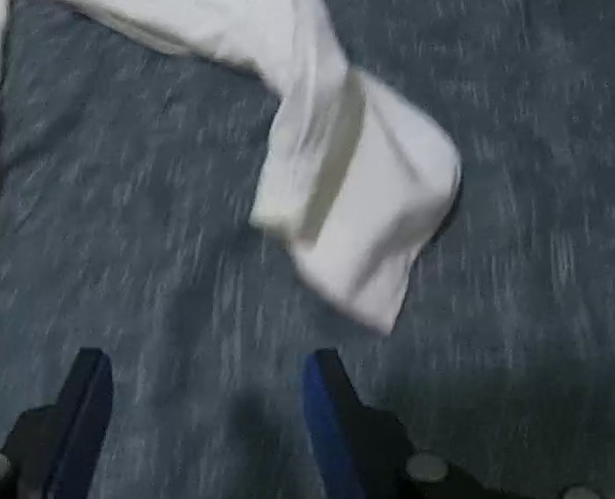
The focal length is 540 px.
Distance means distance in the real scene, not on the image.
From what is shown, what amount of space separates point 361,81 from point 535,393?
141mm

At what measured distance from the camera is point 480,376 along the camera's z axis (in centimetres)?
18.3

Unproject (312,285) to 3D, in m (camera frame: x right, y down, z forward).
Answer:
(0.002, 0.013, 0.194)

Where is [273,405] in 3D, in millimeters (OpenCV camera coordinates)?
(-11, 53, 181)

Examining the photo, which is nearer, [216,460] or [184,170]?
[216,460]

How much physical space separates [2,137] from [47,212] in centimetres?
5.5

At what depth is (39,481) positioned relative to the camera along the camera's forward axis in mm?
71

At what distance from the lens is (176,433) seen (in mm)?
178

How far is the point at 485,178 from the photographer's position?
21.1 centimetres

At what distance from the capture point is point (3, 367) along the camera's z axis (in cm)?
19.1

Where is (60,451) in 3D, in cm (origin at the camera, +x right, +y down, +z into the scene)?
(-4.0, 3.5, 7.9)

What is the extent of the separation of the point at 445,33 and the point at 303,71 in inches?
3.25

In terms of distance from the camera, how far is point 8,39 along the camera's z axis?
0.813ft

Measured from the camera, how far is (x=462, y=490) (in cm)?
7.7

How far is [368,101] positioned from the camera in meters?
0.22

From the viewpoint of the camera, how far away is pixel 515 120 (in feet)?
0.72

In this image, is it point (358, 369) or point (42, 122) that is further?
point (42, 122)

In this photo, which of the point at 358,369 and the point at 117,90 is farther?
the point at 117,90

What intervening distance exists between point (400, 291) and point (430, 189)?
0.04m

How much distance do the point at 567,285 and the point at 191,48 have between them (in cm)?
19.0

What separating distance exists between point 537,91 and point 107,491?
244mm
